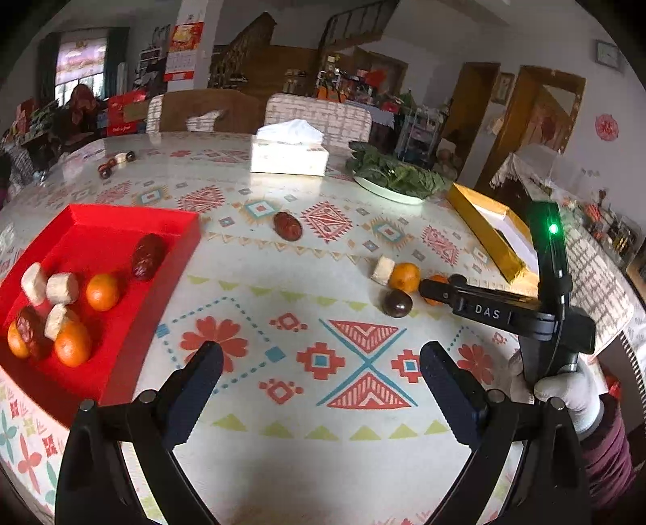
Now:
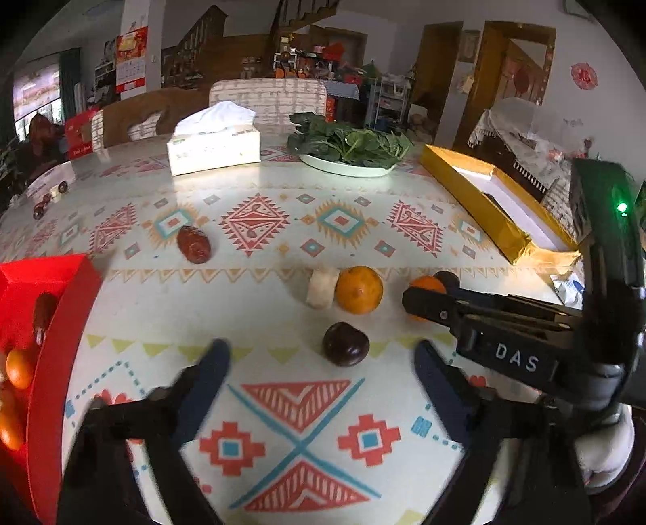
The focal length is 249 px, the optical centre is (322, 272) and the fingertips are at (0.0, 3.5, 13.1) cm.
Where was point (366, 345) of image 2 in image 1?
[410, 305]
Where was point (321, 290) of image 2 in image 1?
[386, 268]
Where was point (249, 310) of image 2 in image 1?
[332, 276]
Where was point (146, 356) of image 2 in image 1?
[251, 295]
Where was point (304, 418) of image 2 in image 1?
[370, 346]
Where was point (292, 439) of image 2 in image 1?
[363, 358]
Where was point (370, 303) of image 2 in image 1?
[412, 285]
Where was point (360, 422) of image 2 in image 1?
[404, 354]
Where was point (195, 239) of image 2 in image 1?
[294, 223]
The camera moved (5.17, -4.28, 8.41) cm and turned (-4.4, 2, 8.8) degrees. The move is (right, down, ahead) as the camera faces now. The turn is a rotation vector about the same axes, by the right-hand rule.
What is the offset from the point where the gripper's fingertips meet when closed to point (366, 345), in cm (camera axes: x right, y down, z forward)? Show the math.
In image 1: (410, 305)
Lens distortion: small
With the camera's turn undone = (410, 305) rotated by (4.4, -2, -8.8) degrees = (402, 273)
Disparity in y = 273 - 345 = -72 px
Pixels from centre = 273 - 272 = 1 px
Depth = (focal length * move down - pixels from centre * move ahead) / disparity = (249 * (-4.28) - 1 * 8.41) / (-72) = (-1065.72 - 8.41) / (-72) = -1074.13 / (-72) = 14.9 cm
Right of the camera ~ 2.8 cm
Down from the camera ~ 4.6 cm
From the fingertips = (right, down, depth) - fingertips = (2.8, 4.6, 14.9) - (0.0, 3.5, 13.1) = (2.8, 1.1, 1.8) cm
Is that point where the fingertips would close? no
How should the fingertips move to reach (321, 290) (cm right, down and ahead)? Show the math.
In image 1: (386, 268)
Lens distortion: small
With the camera's turn undone = (386, 268) rotated by (4.4, -2, -8.8) degrees = (374, 240)
Disparity in x = 374 - 321 = 53 px
Pixels from centre = 374 - 322 = 52 px
Depth = (focal length * move right - pixels from centre * move ahead) / disparity = (249 * 5.17 - 52 * 8.41) / 53 = (1287.33 - 437.32) / 53 = 850.01 / 53 = 16.0 cm
Right of the camera = (x - centre x) * depth / focal length = (321 - 322) * 16.0 / 249 = -0.1 cm
Down from the camera = (y - centre y) * depth / focal length = (290 - 272) * 16.0 / 249 = 1.2 cm
From the fingertips = (right, down, depth) - fingertips = (-0.1, 1.2, 16.0) - (0.0, 3.5, 13.1) = (-0.1, -2.3, 2.9) cm
Is that point where the fingertips would close? no
